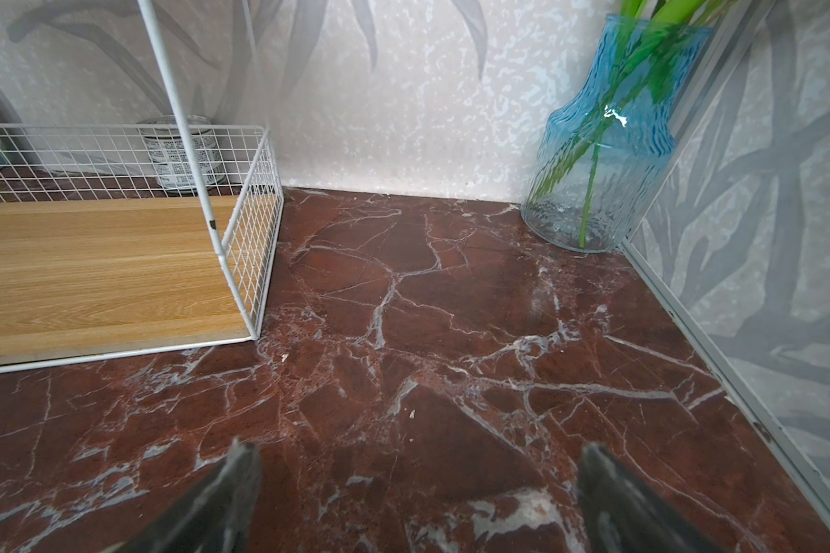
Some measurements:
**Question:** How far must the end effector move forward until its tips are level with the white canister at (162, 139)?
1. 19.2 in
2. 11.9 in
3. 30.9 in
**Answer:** 2

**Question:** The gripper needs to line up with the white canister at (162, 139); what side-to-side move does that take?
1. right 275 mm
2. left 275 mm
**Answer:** 2

